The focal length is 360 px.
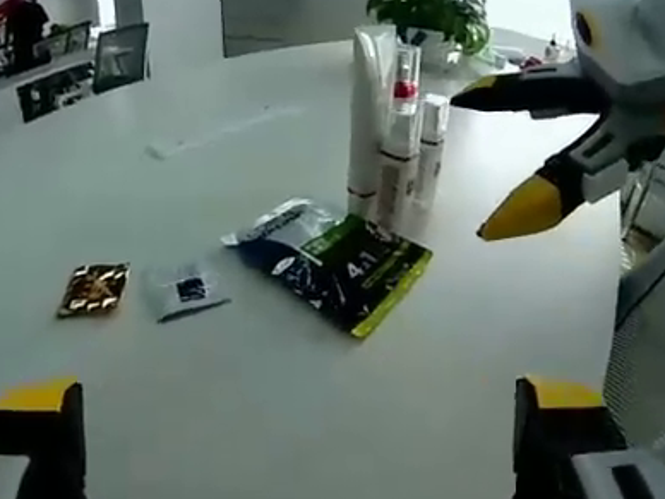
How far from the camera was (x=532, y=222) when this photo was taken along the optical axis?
17.3cm

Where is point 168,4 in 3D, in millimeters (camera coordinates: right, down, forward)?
(-1223, -1857, 2085)

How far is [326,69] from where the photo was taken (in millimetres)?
907

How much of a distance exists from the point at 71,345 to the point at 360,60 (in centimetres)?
32.0

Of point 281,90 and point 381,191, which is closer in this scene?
point 381,191

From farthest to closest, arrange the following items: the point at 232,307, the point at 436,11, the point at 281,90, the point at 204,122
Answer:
the point at 436,11
the point at 281,90
the point at 204,122
the point at 232,307

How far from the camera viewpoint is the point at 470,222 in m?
0.37

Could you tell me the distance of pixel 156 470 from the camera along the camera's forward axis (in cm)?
16.6

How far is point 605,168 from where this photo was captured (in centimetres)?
15.3

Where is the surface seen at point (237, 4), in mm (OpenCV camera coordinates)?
(-908, -2421, 2904)

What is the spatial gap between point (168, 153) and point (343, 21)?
8.727 ft

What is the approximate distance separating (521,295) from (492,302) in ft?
0.11

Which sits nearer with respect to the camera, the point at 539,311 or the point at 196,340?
the point at 196,340

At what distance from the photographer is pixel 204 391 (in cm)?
21.2

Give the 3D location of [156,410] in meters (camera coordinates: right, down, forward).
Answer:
(-0.110, 0.106, 0.197)

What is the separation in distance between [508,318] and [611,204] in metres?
0.33

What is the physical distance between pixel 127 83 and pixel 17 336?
202.9 centimetres

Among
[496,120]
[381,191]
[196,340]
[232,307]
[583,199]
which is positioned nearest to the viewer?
[583,199]

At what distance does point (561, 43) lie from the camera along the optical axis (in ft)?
3.98

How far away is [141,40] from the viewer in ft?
5.27

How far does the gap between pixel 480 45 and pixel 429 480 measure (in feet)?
3.76

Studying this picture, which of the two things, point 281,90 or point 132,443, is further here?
point 281,90

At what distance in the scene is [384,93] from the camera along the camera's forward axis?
280 mm
